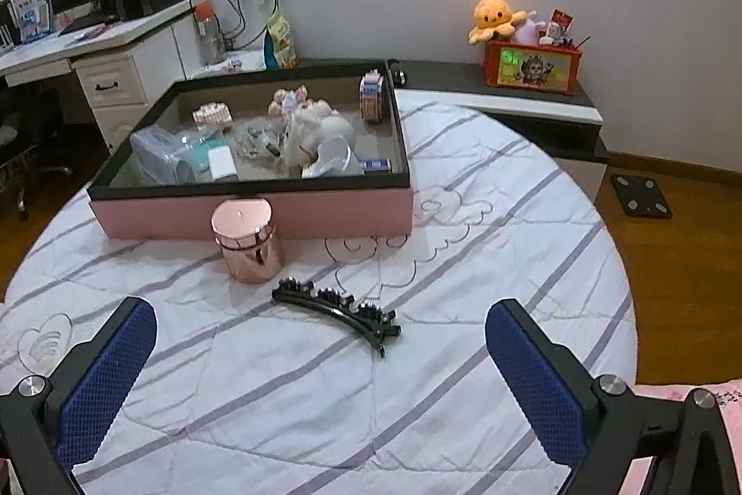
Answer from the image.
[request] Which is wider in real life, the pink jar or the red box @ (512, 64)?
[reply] the red box
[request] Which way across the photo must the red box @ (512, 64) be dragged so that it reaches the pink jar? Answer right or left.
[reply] left
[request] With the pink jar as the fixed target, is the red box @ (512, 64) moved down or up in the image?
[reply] down
